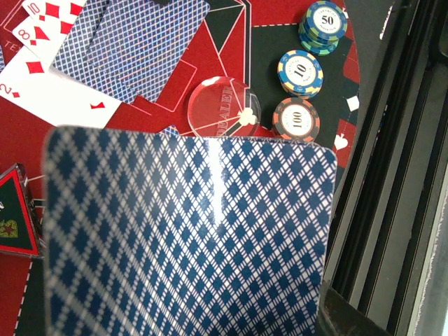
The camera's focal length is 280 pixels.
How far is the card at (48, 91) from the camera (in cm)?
20.7
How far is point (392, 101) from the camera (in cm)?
26.9
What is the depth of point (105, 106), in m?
0.21
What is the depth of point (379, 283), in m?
0.23
